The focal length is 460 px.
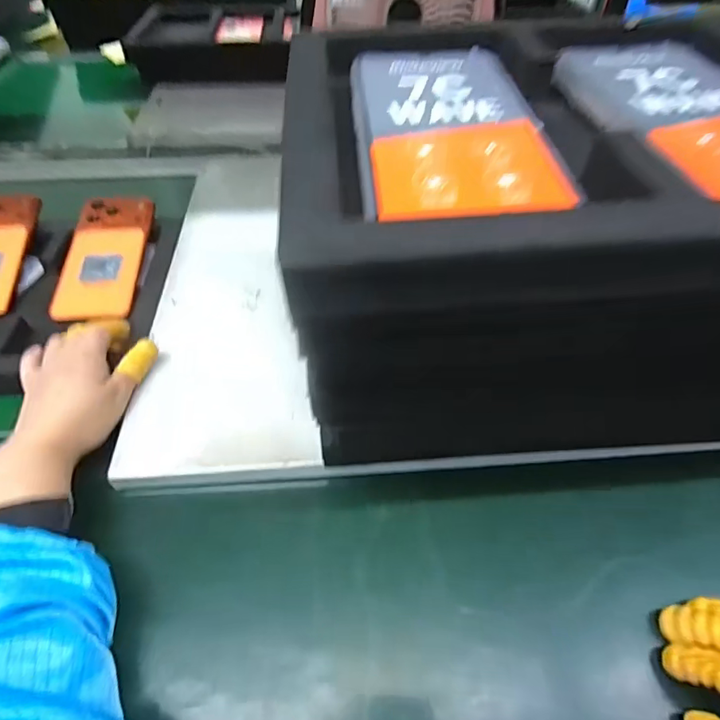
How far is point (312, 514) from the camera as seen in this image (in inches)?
13.12

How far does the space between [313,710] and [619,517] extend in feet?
0.768

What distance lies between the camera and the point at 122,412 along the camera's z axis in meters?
0.347

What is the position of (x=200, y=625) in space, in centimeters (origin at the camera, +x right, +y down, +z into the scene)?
(-9.9, 16.5, 28.6)

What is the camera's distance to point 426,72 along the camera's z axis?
23.7 cm

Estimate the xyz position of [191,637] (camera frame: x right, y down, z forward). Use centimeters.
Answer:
(-10.3, 16.9, 28.0)

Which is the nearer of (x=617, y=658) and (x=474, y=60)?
(x=474, y=60)

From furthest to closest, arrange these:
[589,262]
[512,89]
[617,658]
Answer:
[617,658] > [512,89] > [589,262]

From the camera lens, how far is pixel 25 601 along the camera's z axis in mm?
221

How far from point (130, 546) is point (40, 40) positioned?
1.135 metres

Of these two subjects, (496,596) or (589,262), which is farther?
(496,596)

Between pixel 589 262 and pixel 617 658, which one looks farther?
pixel 617 658

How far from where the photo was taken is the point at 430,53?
9.95 inches

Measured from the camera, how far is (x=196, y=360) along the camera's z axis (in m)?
0.393

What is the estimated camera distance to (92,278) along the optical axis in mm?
462

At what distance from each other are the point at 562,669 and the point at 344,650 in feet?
0.420

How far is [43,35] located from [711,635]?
1.379m

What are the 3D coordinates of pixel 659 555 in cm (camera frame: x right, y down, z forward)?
(20.0, 13.1, 30.7)

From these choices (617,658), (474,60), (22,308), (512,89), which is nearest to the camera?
(512,89)

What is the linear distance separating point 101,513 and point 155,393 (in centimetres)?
9.6

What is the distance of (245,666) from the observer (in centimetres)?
27.2

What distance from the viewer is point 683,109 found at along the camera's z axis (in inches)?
8.31
